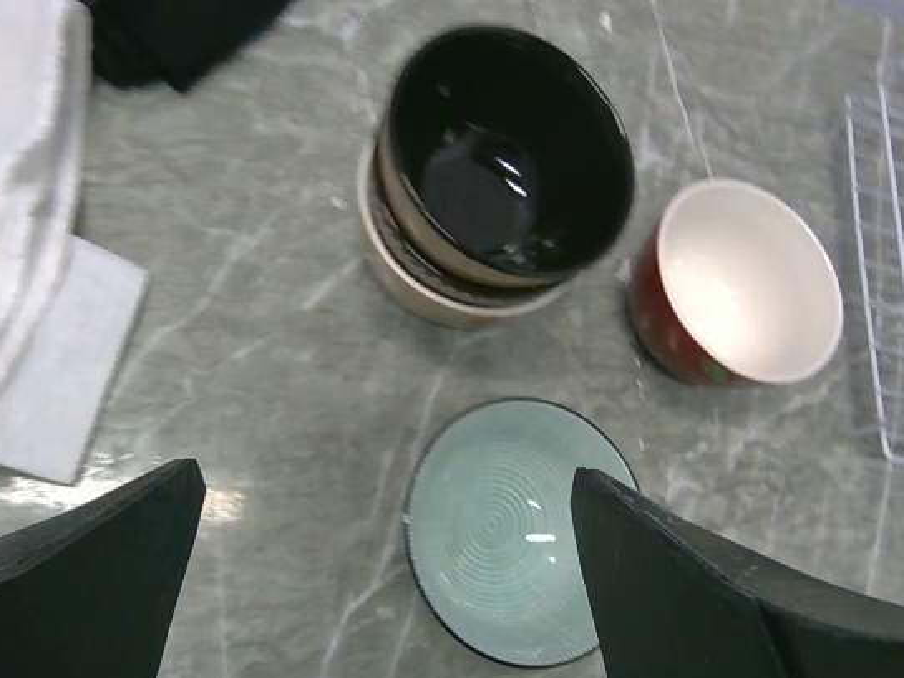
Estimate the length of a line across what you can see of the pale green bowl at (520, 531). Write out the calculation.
Real size ≈ 11.0 cm
Edge pixels: (482, 653), (543, 402)
Size in the image = √((543 − 482)² + (653 − 402)²) = 258 px
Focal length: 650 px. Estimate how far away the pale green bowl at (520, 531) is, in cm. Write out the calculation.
Distance = focal length × real size ÷ size in the image = 650 × 11.0 ÷ 258 = 27.7 cm
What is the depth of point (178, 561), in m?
0.136
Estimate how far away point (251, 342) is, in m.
0.322
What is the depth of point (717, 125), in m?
0.453
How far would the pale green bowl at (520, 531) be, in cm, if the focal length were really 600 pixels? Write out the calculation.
Distance = focal length × real size ÷ size in the image = 600 × 11.0 ÷ 258 = 25.6 cm
